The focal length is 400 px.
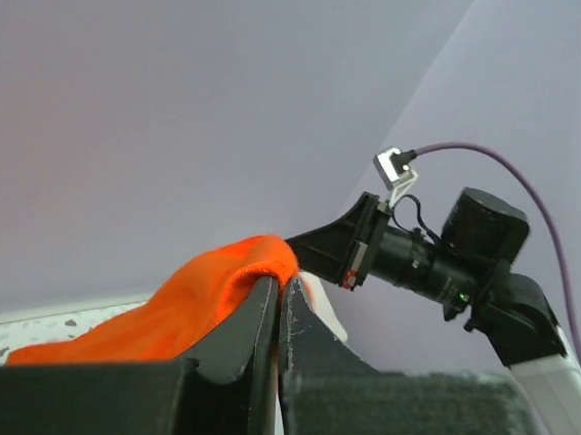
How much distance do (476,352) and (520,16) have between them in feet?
2.238

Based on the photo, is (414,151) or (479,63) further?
(479,63)

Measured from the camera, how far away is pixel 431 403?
0.031 m

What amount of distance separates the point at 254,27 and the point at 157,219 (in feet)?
1.276

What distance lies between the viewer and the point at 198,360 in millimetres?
72

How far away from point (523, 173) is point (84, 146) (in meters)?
0.757

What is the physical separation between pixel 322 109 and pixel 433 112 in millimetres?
271

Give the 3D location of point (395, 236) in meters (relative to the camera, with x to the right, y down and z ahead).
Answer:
(0.104, 0.019, 0.393)

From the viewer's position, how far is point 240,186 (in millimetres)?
826

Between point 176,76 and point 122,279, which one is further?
point 122,279

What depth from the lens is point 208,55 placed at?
1.954 feet

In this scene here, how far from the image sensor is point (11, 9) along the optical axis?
0.441 meters

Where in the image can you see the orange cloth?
[174,313]

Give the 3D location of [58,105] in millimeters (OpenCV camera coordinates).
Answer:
(-307, -148, 534)

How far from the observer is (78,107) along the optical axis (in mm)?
549

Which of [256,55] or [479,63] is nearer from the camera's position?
[256,55]

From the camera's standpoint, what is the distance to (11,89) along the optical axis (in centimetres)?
49.3

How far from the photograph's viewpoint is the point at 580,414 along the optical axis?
0.367 m
